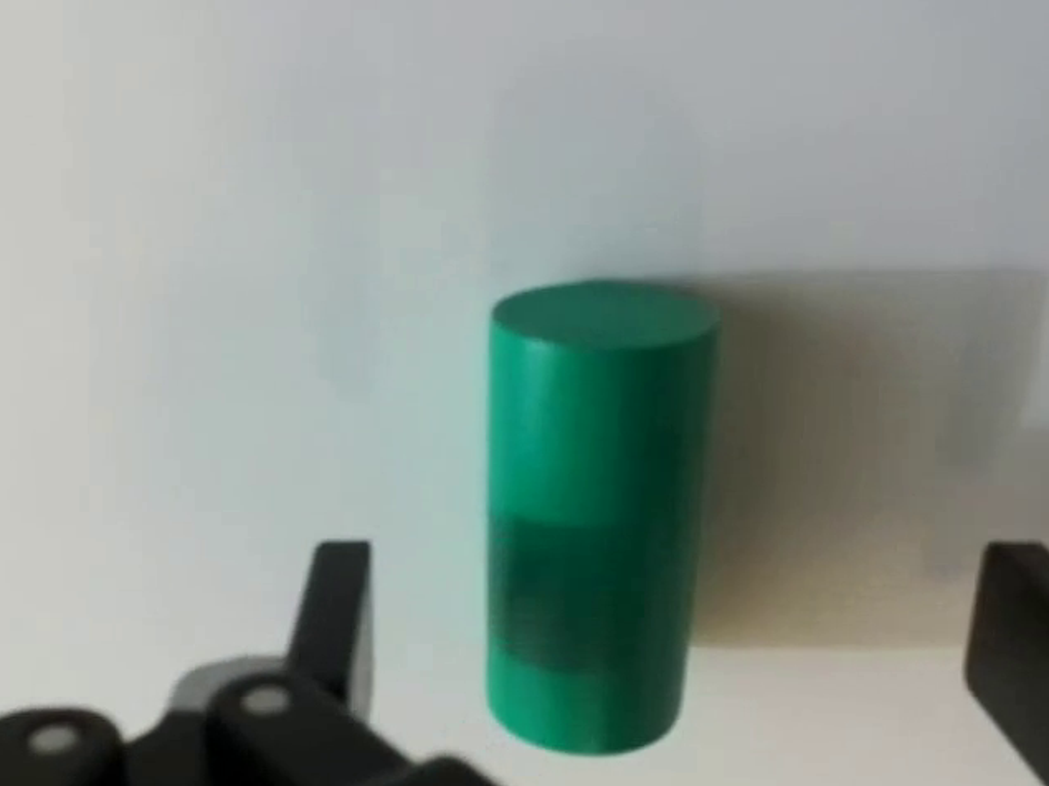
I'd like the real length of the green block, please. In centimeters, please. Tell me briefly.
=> around 6.4 cm
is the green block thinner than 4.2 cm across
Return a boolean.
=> true
